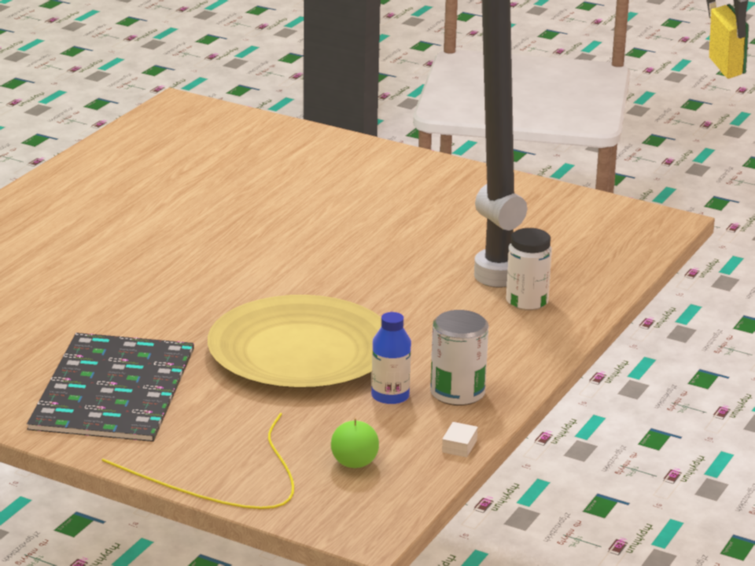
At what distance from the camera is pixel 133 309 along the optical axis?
307.1cm

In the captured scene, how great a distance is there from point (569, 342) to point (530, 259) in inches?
5.22

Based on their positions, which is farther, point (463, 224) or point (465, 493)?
point (463, 224)

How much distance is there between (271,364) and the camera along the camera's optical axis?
2933 mm

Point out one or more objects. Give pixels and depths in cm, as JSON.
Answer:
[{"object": "block", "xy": [459, 439], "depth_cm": 274.1}]

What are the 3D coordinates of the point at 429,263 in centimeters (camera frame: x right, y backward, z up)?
(7.9, -321.7, 2.9)

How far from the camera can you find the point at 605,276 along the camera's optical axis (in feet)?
10.474

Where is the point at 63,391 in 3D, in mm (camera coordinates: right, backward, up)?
(-417, -2846, -145)

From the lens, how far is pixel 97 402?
2.825 m

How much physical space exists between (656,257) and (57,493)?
4.520 feet

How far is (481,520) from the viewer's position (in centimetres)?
400.5

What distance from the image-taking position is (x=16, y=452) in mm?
2738

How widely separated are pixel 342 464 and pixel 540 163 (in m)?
2.818

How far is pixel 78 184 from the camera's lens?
3.436 meters

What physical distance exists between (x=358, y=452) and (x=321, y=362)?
0.282m

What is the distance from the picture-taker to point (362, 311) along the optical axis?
3.038 m

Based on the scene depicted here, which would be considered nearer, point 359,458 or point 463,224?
point 359,458

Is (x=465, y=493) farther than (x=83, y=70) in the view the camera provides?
No
